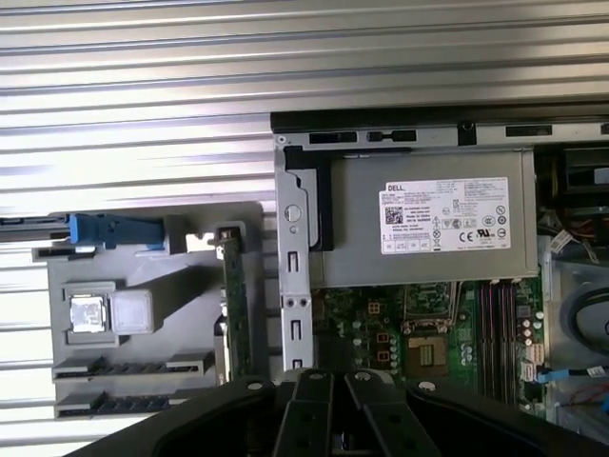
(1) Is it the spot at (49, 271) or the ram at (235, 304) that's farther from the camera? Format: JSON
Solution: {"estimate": "spot at (49, 271)"}
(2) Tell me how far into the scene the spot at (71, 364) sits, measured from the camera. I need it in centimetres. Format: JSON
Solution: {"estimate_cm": 35.8}
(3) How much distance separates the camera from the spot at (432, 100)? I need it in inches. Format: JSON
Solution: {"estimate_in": 14.6}
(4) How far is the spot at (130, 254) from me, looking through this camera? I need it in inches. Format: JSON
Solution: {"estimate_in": 14.6}
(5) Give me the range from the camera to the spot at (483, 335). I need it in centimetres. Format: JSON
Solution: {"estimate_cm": 36.3}
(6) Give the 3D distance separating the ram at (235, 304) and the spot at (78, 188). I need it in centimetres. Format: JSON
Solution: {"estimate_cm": 21.1}
